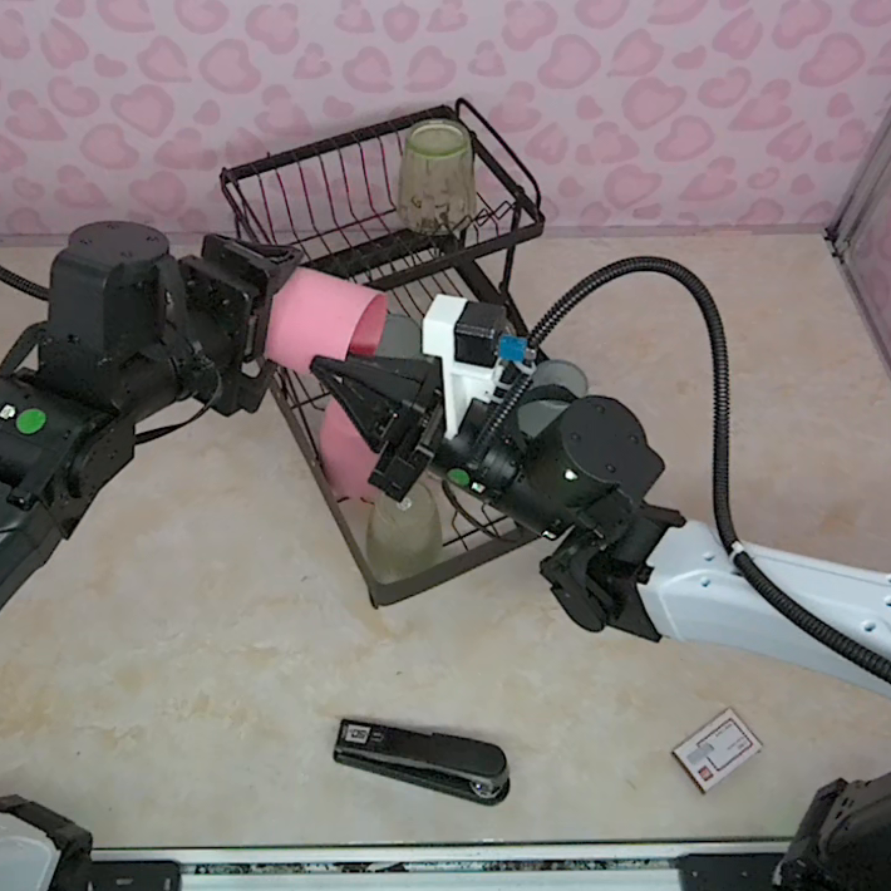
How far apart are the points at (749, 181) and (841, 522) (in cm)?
45.6
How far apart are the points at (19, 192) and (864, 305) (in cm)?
110.0
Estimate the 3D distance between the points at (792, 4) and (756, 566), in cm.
71.6
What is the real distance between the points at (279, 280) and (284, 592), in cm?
41.2
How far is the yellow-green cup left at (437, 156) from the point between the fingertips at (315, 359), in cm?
33.2
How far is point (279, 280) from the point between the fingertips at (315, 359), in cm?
6.4
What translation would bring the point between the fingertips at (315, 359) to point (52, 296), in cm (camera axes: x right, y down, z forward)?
-14.0, -4.1, -14.2
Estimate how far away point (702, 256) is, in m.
1.22
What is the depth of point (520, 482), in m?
0.62
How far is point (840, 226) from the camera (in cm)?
123.9
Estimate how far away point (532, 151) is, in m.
1.17
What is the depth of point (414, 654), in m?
0.89
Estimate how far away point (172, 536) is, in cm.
96.4
